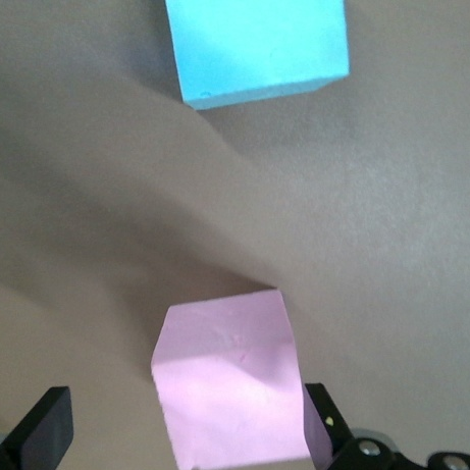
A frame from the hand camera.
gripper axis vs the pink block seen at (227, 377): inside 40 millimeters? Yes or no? Yes
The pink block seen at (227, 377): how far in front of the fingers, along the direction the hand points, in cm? 0.7 centimeters ahead.
